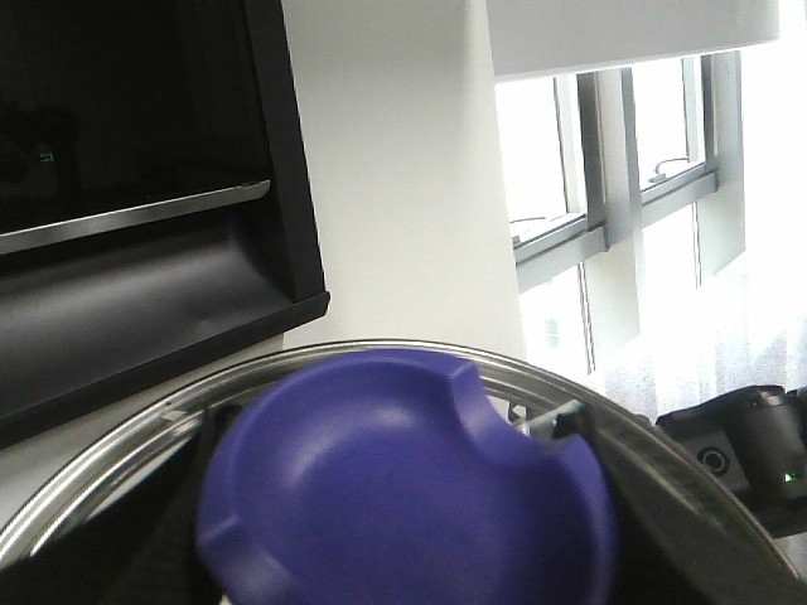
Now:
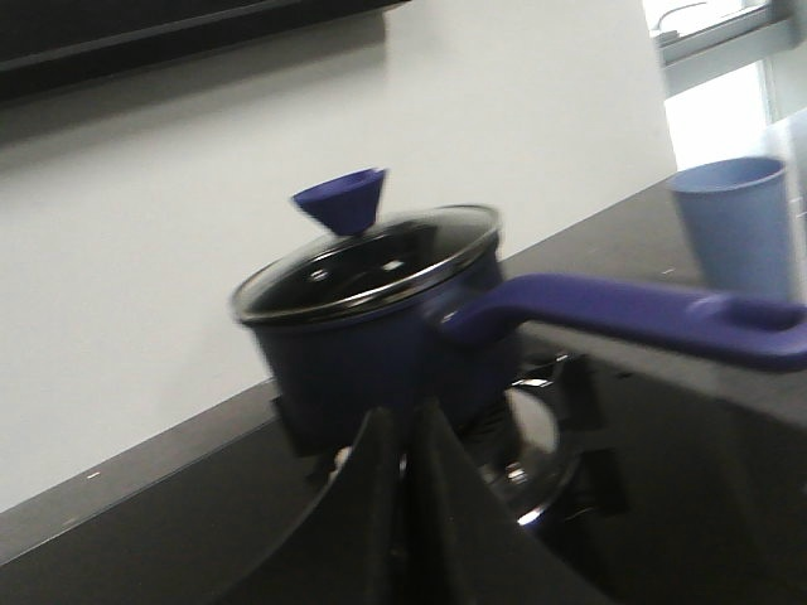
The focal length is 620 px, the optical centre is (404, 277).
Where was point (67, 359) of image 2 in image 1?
out of view
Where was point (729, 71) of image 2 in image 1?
[558, 271]
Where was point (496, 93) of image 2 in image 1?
hidden
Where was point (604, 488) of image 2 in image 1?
out of view
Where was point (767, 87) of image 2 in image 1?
[585, 280]
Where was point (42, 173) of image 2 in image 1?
out of view
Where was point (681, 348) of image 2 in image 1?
out of view
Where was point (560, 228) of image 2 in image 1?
hidden
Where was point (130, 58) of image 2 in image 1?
out of view
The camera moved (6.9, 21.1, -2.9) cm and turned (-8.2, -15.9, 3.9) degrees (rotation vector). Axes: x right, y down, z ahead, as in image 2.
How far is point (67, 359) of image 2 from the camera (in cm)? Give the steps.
Same point in image 1: out of view, so can't triangulate
Depth: about 52.8 cm
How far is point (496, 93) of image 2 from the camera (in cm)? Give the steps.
Same point in image 1: hidden, so can't triangulate
Depth: about 71.7 cm
